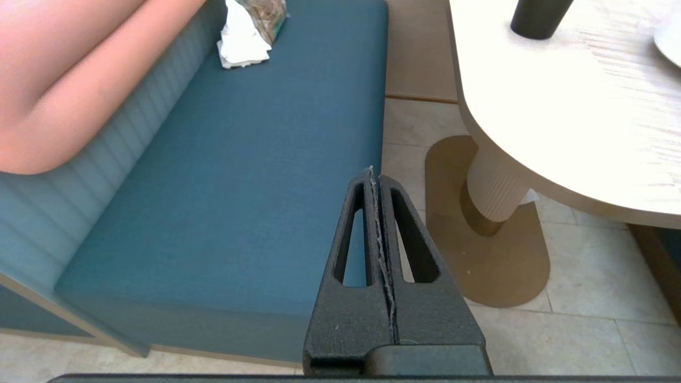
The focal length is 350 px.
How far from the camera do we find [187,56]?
0.89 m

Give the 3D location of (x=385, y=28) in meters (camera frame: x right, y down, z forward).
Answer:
(0.154, -0.572, 1.167)

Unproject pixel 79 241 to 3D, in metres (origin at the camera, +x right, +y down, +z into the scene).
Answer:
(-0.457, 0.078, 0.598)

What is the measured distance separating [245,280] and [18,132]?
0.36 meters

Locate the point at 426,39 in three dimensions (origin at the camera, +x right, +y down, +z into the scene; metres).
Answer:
(0.357, -0.658, 1.432)

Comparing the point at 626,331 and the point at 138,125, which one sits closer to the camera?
the point at 138,125

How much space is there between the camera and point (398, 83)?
5.324 feet

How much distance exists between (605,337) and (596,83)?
95.0 centimetres

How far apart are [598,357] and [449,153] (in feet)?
2.77

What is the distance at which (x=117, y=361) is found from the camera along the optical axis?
35.44 inches

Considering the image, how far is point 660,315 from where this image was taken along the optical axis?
1.06 metres

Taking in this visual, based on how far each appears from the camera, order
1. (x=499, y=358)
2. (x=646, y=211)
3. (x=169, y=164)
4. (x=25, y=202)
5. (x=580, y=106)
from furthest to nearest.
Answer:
(x=499, y=358), (x=169, y=164), (x=25, y=202), (x=580, y=106), (x=646, y=211)

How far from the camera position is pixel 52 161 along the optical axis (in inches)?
19.66

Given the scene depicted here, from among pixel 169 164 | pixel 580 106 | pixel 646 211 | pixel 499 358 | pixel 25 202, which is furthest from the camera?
pixel 499 358

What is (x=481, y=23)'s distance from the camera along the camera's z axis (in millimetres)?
511

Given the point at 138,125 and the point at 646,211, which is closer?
the point at 646,211

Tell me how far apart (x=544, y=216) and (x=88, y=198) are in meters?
1.39

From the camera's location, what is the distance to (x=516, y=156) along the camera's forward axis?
339mm

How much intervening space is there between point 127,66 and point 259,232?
381 mm

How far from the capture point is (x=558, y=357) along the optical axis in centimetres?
98.8

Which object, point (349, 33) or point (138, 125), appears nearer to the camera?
point (138, 125)

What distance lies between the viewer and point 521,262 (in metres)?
1.15

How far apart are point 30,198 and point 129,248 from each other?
157 mm
